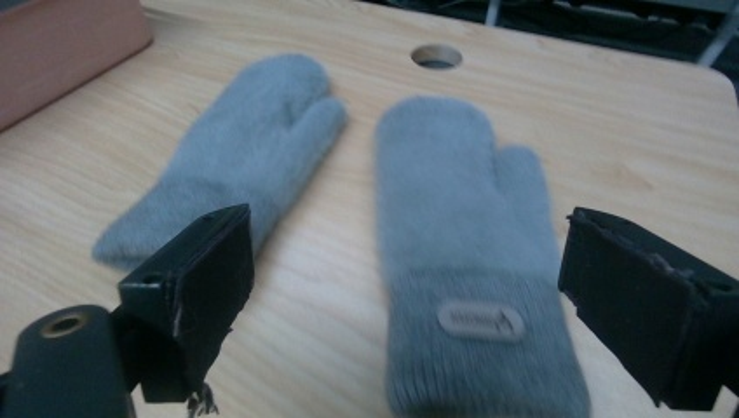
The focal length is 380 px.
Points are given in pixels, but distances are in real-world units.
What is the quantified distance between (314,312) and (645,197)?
0.23m

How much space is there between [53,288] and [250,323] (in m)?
0.12

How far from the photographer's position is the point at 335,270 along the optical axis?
216 millimetres

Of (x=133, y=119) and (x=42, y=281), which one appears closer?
(x=42, y=281)

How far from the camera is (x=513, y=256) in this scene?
19.1cm

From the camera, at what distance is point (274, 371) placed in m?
0.18

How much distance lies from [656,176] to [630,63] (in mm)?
162

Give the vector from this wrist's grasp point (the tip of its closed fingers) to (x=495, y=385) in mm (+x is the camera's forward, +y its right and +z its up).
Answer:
(36, 41, -63)

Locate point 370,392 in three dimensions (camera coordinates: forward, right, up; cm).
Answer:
(17.5, 0.1, -8.5)

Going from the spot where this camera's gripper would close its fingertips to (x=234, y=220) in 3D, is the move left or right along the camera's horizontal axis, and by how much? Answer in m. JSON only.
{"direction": "left", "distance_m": 0.039}

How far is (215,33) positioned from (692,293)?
17.91 inches

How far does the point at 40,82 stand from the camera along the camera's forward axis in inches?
12.14

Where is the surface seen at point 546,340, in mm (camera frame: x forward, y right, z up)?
(161, 76, -56)

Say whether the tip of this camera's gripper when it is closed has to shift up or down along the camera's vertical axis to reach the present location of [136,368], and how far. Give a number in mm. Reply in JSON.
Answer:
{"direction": "down", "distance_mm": 21}

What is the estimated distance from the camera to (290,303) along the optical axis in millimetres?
203

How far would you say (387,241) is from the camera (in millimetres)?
203

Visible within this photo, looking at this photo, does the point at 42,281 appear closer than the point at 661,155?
Yes

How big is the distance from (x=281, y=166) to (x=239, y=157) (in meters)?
0.03

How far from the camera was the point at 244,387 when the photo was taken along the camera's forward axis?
0.580ft

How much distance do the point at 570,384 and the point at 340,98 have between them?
10.36 inches

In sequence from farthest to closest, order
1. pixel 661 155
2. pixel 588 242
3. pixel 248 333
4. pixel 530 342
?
pixel 661 155 → pixel 248 333 → pixel 530 342 → pixel 588 242

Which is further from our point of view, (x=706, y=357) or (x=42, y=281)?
(x=42, y=281)

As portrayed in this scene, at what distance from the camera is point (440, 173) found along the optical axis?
0.718ft

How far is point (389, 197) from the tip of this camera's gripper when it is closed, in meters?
0.11

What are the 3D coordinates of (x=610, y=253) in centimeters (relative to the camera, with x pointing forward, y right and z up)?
(7.6, 4.9, -0.9)

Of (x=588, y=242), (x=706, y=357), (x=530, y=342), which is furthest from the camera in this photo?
(x=530, y=342)

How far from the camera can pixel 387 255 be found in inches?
7.82
